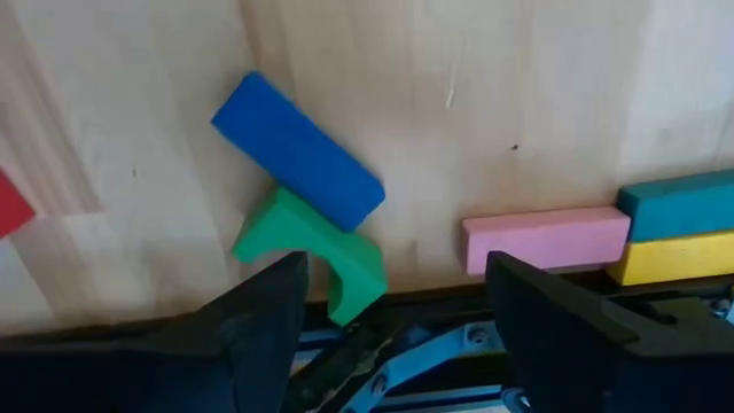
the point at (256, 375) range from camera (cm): 6.4
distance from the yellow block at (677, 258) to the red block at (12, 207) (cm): 30.5
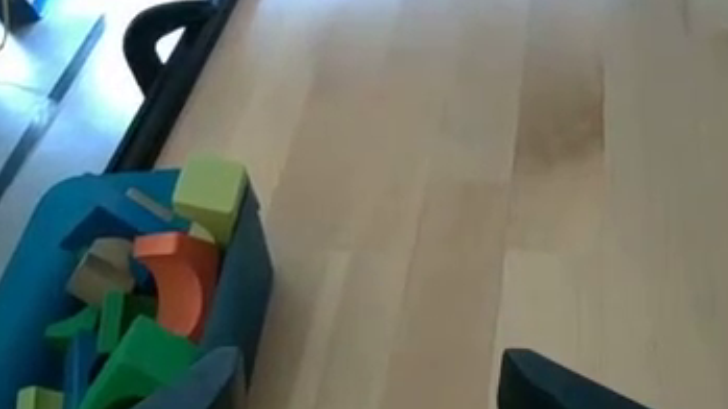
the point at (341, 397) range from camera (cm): 32.1
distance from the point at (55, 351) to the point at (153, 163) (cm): 16.1
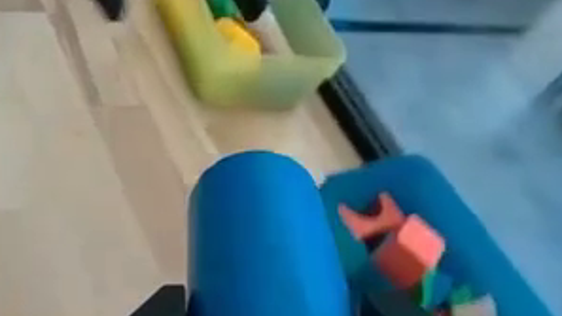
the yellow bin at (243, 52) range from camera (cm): 49.7
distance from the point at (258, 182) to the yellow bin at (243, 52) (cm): 39.0
